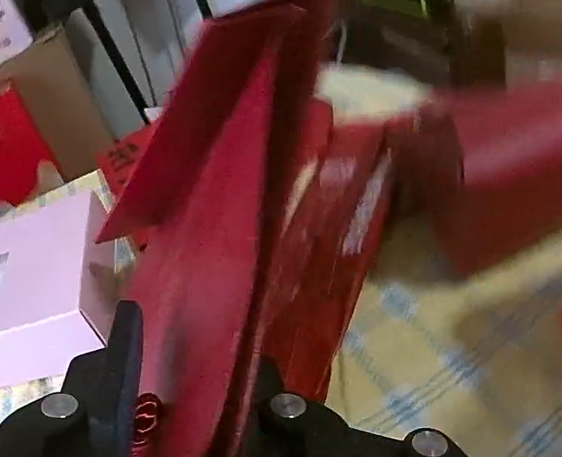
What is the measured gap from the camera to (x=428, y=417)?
0.165 metres

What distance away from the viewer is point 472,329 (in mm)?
190

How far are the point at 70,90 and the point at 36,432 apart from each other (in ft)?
2.326

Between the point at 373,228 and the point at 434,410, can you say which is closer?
the point at 434,410

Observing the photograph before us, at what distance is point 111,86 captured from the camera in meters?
0.973

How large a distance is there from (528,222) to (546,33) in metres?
0.702

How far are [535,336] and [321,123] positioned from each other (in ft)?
0.705

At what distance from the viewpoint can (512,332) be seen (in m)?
0.182

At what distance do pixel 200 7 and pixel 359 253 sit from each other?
0.899 metres

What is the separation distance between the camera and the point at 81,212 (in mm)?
263

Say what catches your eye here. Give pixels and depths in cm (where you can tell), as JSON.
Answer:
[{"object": "flat dark-red paper gift bag", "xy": [220, 238]}, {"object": "yellow-and-blue checked tablecloth", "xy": [441, 353], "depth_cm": 18.6}]

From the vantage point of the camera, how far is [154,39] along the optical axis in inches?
40.77

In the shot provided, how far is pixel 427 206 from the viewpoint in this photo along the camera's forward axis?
9.09 inches

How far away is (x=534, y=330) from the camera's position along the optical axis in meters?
0.179

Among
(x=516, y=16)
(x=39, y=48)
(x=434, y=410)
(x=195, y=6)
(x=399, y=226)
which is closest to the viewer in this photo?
(x=434, y=410)

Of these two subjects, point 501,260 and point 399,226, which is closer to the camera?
point 501,260

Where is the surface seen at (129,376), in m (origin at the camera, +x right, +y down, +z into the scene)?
(-0.029, 0.030, 0.086)

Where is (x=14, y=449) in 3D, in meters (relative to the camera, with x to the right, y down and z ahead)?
(-0.040, 0.036, 0.059)
